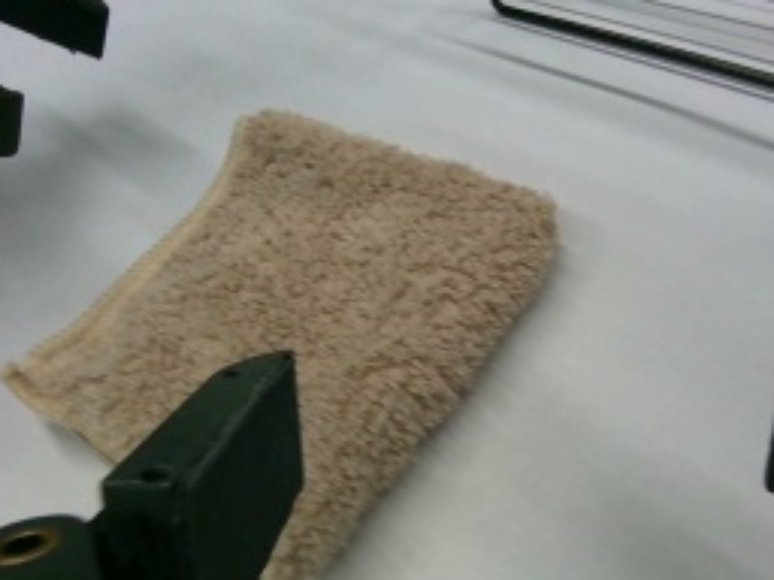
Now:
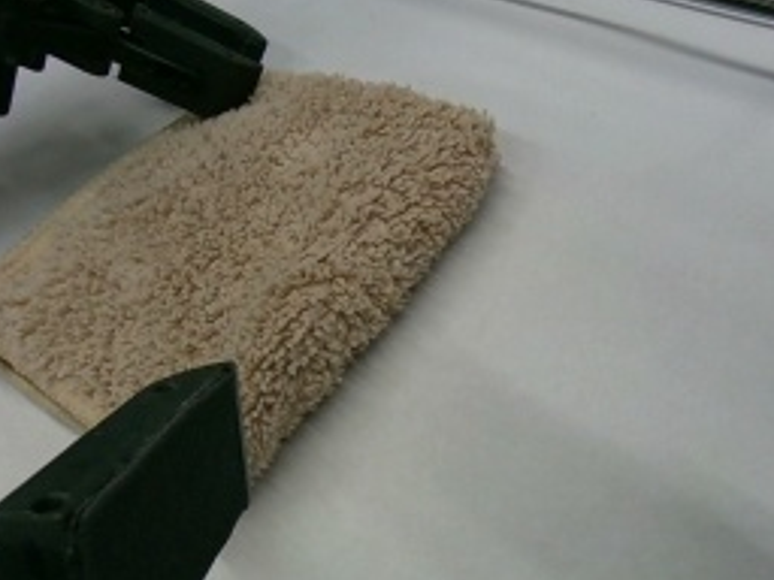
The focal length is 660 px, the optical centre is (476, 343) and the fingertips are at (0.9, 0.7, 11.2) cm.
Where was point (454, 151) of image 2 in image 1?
[518, 233]
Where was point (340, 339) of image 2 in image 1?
[416, 421]
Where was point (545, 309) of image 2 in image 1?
[611, 393]
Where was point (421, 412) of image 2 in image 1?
[492, 491]
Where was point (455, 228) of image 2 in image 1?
[521, 307]
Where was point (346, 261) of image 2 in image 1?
[420, 343]
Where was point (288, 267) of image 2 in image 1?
[364, 348]
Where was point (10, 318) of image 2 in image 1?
[89, 396]
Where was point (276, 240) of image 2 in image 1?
[346, 317]
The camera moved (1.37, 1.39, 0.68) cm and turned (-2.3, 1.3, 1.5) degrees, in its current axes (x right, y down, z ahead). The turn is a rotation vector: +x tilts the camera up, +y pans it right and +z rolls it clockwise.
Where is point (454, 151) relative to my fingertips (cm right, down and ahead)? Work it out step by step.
Match in image 1: (518, 233)
Lens distortion: small
With the camera's turn undone = (518, 233) rotated by (2.3, -1.3, -1.5) degrees = (500, 205)
Parallax in y = 205 - 151 = 54 px
Pixels from centre = 205 - 343 = -138 px
Depth = (focal length * move down - pixels from centre * move ahead) / parallax = (660 * 1.39 - (-138) * 0.68) / 54 = (917.4 - (-93.84)) / 54 = 1011.24 / 54 = 18.7 cm
Right of the camera = (x - centre x) * depth / focal length = (454 - 476) * 18.7 / 660 = -0.6 cm
Down from the camera = (y - centre y) * depth / focal length = (151 - 343) * 18.7 / 660 = -5.4 cm
Offset = (right, down, depth) - fingertips = (-0.6, -5.4, 18.7) - (0.9, 0.7, 11.2) = (-1.5, -6.1, 7.5) cm
Between the fingers? no
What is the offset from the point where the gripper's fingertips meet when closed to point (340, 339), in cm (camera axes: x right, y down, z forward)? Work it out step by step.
Match in image 1: (416, 421)
Lens distortion: small
With the camera's turn undone = (416, 421) rotated by (2.3, -1.3, -1.5) degrees = (403, 396)
Parallax in x = 403 - 340 = 63 px
Pixels from centre = 403 - 476 = -73 px
Depth = (focal length * move right - pixels from centre * move ahead) / parallax = (660 * 1.37 - (-73) * 0.68) / 63 = (904.2 - (-49.64)) / 63 = 953.84 / 63 = 15.1 cm
Right of the camera = (x - centre x) * depth / focal length = (340 - 476) * 15.1 / 660 = -3.1 cm
Down from the camera = (y - centre y) * depth / focal length = (339 - 343) * 15.1 / 660 = -0.1 cm
Offset = (right, down, depth) - fingertips = (-3.1, -0.1, 15.1) - (0.9, 0.7, 11.2) = (-4.0, -0.8, 3.9) cm
Between the fingers? no
